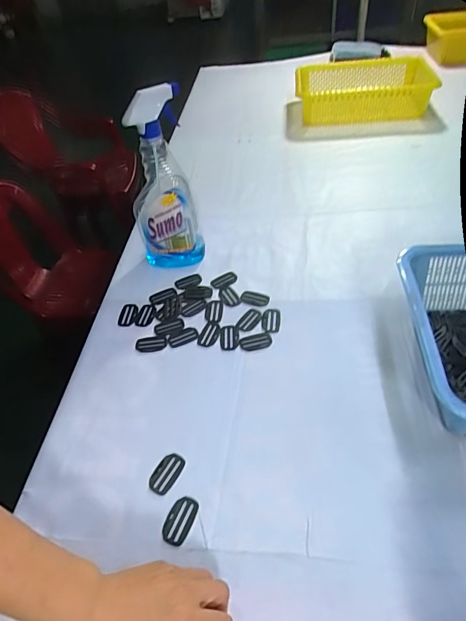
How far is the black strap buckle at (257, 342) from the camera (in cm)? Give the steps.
Opposite edges: (239, 346), (272, 338)
Physical size ≈ 4.9 cm
Apparent size = √((272 - 239)² + (346 - 338)²) = 34 px
Focal length ≈ 400 px
Depth = focal length · physical size / apparent size = 400 · 4.9 / 34 = 57.6 cm
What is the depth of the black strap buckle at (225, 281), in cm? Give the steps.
Opposite edges: (212, 287), (236, 275)
Physical size ≈ 4.6 cm
Apparent size = √((236 - 212)² + (287 - 275)²) = 27 px
Depth = focal length · physical size / apparent size = 400 · 4.6 / 27 = 68.1 cm
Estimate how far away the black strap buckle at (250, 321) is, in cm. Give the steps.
Opposite edges: (258, 310), (240, 331)
Physical size ≈ 4.2 cm
Apparent size = √((258 - 240)² + (331 - 310)²) = 28 px
Depth = focal length · physical size / apparent size = 400 · 4.2 / 28 = 60.0 cm
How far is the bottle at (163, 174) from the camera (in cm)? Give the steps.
Opposite edges: (145, 88), (176, 267)
Physical size ≈ 29.6 cm
Apparent size = √((176 - 145)² + (267 - 88)²) = 182 px
Depth = focal length · physical size / apparent size = 400 · 29.6 / 182 = 65.1 cm
